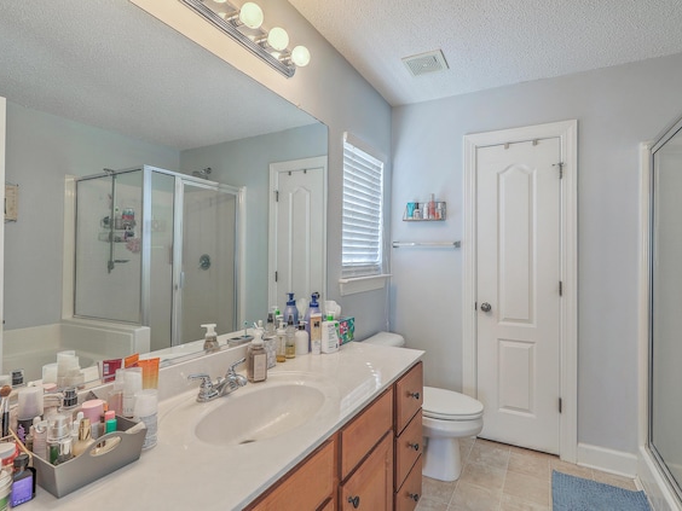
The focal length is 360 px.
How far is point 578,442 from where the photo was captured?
211cm

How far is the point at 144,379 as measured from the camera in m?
1.03

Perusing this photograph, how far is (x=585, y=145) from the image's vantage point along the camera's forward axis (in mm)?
2115

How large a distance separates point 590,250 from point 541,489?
1.38 metres

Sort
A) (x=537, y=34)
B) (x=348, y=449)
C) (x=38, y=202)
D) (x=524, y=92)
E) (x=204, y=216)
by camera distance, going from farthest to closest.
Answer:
(x=524, y=92) > (x=537, y=34) > (x=204, y=216) > (x=348, y=449) > (x=38, y=202)

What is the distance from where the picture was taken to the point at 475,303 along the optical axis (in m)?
2.41

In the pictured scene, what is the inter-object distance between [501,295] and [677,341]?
2.95ft

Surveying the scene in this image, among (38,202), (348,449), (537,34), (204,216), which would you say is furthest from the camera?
(537,34)

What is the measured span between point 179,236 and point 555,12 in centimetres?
194

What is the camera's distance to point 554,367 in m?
2.19

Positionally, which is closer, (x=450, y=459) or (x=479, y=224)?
(x=450, y=459)

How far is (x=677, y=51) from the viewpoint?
1.90 metres

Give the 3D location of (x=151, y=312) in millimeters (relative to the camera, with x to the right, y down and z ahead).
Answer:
(-621, 187, 1203)

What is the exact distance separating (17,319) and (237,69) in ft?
3.56

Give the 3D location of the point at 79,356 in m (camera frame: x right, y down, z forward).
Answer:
(-0.69, 0.27, 0.98)

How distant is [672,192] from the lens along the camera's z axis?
169 centimetres

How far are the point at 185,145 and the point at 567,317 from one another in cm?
225

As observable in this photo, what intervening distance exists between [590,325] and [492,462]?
40.2 inches

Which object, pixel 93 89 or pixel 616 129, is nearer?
pixel 93 89

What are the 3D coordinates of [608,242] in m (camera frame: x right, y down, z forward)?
(1.59, -0.08, 2.06)

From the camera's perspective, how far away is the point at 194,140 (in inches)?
51.6

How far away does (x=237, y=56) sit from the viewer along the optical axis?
1.40 m
